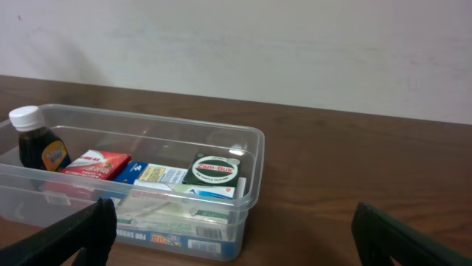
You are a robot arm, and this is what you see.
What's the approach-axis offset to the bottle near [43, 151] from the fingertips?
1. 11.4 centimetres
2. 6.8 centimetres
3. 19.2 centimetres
3. 19.2 centimetres
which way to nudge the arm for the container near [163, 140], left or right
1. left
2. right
1. left
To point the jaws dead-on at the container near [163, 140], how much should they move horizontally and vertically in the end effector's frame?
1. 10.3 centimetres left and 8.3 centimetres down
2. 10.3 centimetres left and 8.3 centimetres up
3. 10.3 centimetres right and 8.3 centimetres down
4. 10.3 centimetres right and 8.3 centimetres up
1. 10.3 centimetres left and 8.3 centimetres down
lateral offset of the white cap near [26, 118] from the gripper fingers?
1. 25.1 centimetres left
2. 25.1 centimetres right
1. 25.1 centimetres left
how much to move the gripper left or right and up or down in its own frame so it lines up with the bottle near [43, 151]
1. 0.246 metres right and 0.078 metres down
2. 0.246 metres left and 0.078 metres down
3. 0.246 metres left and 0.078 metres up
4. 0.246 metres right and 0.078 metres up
2. 0.246 metres left and 0.078 metres down
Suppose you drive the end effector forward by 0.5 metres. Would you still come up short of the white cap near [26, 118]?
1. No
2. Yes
1. No
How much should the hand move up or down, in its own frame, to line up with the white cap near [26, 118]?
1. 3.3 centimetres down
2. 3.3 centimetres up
1. 3.3 centimetres down
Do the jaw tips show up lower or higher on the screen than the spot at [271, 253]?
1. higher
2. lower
1. higher
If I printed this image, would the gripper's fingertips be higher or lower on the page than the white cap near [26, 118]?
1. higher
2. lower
2. lower
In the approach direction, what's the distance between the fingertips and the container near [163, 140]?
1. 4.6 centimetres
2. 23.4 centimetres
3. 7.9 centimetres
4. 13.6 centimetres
2. 23.4 centimetres
